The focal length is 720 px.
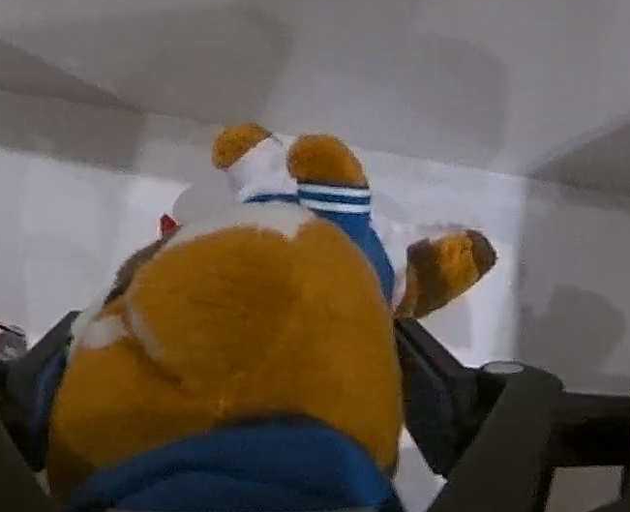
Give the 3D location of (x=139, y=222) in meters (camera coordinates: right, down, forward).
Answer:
(-0.050, -0.009, 0.205)

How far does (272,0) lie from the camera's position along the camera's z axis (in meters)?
0.145

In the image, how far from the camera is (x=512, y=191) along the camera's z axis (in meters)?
0.198

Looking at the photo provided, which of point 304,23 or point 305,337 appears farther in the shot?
point 304,23

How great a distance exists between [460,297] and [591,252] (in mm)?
39

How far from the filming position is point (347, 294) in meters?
0.092

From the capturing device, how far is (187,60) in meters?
0.177

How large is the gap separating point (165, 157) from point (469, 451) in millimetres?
154

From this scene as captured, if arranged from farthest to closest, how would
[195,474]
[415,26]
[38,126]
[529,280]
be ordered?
[38,126] > [529,280] > [415,26] > [195,474]

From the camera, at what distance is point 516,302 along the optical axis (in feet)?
0.625

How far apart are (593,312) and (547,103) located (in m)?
0.062

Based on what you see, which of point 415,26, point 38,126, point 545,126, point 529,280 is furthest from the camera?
point 38,126

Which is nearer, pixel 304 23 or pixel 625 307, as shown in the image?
pixel 304 23

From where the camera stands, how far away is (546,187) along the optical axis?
0.197 metres

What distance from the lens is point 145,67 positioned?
185 mm

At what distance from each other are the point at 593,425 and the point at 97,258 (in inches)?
6.02

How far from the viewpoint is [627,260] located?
0.620 ft

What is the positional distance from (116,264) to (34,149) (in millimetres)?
50

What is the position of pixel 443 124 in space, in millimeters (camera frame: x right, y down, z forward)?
(33, -33, 180)

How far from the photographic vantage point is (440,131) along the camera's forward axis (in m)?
0.184

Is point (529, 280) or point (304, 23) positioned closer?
point (304, 23)

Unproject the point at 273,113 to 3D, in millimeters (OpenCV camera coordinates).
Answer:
(-11, -39, 197)

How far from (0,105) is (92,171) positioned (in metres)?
0.044
